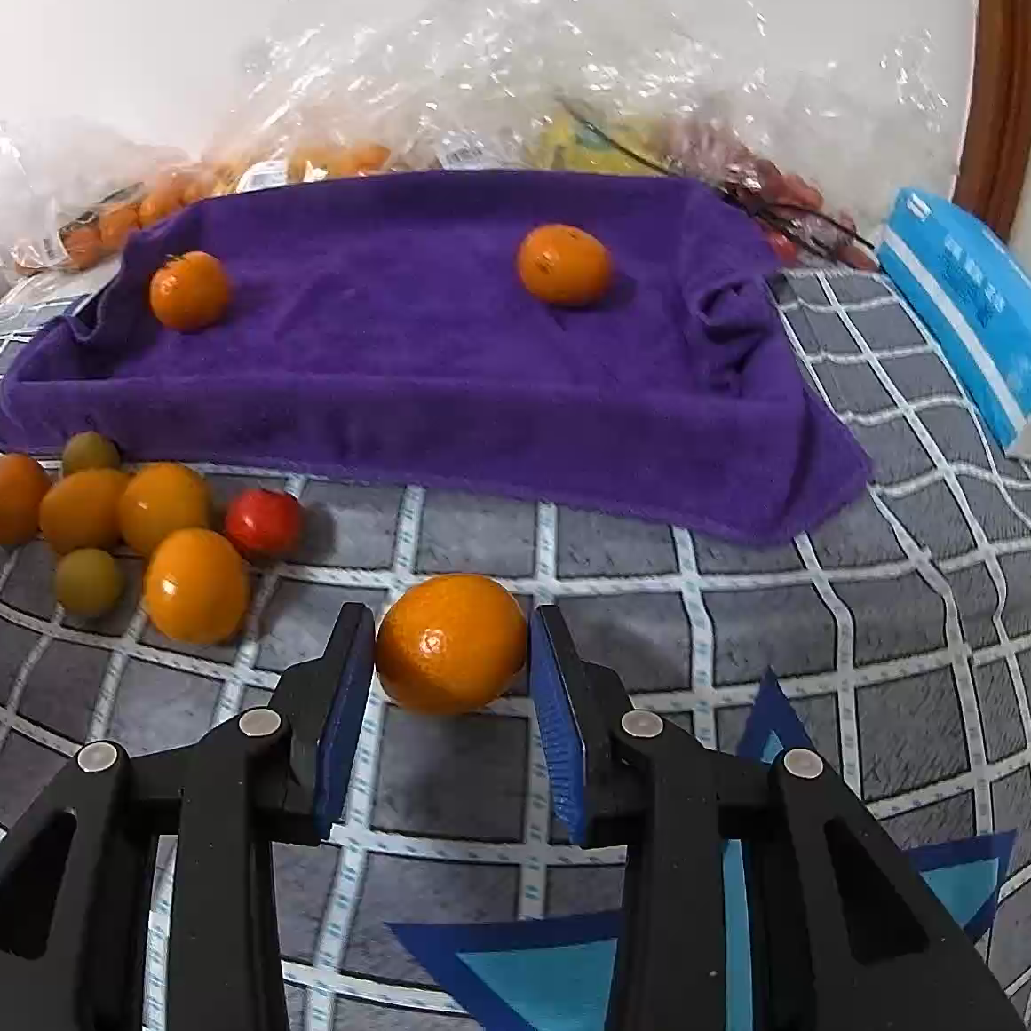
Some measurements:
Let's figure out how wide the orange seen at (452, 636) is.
3.0 centimeters
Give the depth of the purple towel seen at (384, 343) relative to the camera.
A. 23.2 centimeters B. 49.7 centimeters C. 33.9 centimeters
A. 23.2 centimeters
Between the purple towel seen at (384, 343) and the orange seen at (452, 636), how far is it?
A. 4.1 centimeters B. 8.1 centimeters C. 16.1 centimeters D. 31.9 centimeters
C. 16.1 centimeters
